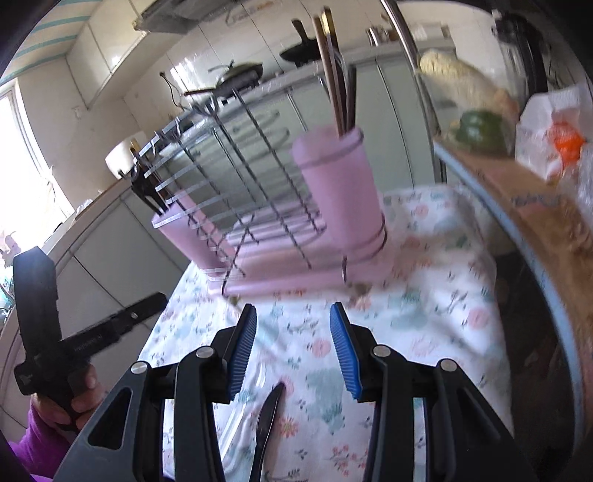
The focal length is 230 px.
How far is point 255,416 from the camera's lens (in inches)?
7.15

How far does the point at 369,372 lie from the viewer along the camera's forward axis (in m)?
0.069

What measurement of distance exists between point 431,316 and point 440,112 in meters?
0.391

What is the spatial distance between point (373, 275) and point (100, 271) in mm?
938

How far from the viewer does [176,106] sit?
127.7 cm

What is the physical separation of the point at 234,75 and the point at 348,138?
115.0 cm

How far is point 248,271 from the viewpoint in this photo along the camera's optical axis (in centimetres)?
29.8

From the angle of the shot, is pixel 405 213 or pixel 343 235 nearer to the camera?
pixel 343 235

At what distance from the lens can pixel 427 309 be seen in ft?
0.637

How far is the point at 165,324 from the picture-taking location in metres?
0.354

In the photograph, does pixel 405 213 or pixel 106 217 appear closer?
pixel 405 213

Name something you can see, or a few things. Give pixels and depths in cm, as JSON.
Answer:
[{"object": "pink rack", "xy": [274, 259], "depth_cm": 29.1}, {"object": "black knife", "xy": [267, 422], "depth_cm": 17.2}, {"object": "floral cloth", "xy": [426, 315], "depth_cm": 18.8}]

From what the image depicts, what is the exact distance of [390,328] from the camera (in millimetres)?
199

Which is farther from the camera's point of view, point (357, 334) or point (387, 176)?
point (387, 176)

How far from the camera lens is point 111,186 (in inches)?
29.11

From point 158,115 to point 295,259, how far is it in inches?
72.93

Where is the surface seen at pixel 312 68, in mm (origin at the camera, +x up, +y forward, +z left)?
(714, 672, -68)

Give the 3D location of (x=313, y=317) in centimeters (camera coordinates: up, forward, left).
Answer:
(-7.3, 25.1, -2.0)
